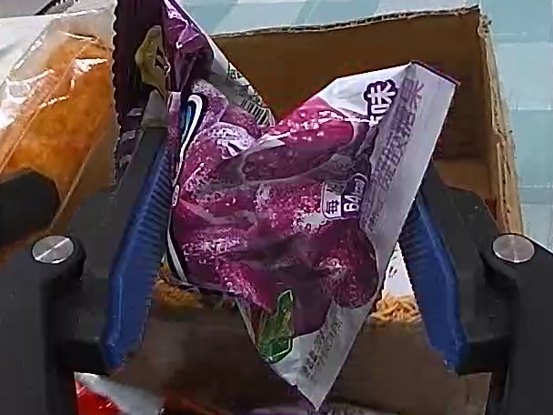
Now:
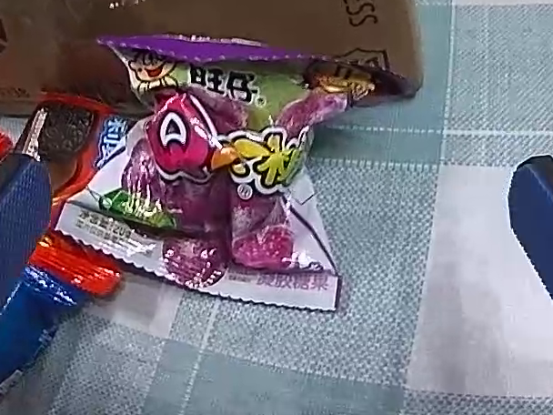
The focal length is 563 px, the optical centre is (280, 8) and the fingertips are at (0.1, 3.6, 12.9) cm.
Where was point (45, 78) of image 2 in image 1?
[161, 377]
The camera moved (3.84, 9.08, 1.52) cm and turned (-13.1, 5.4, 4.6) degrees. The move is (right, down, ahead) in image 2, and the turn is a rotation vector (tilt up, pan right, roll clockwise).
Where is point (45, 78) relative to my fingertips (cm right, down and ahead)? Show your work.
Match in image 1: (161, 377)
Lens distortion: too large to triangulate
Estimated depth: about 22.2 cm
Right of the camera: about -10.0 cm
Down from the camera: about 3.0 cm
Offset = (right, down, depth) - fingertips = (-10.0, 3.0, 22.2) - (0.1, 3.6, 12.9) = (-10.1, -0.6, 9.3) cm
Between the fingers? no
